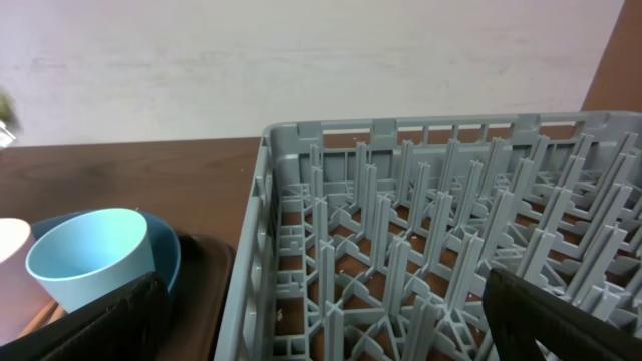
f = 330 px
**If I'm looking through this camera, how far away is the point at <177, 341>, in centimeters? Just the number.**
26.0

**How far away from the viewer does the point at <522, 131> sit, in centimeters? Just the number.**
42.0

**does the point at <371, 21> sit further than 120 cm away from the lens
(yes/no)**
No

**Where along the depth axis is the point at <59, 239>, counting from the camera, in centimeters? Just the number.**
24.6

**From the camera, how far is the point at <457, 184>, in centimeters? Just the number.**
42.6

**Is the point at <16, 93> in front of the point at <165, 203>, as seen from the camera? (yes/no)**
No

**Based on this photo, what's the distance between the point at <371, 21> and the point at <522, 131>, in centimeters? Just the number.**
28.6

